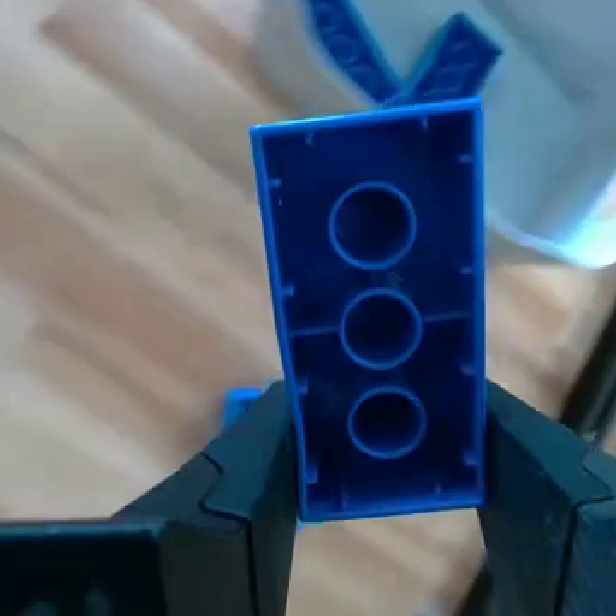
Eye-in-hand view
the blue studded toy brick @ (368, 173) width across:
3.1 centimetres.
the blue studded toy brick @ (368, 173) longest dimension:
6.1 centimetres.
the blue studded toy brick @ (368, 173) distance from lens:
8.2 centimetres.
